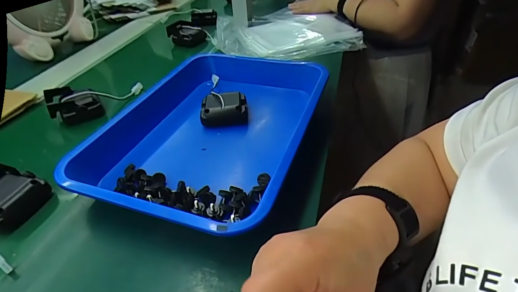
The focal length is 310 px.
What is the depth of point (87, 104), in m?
0.52
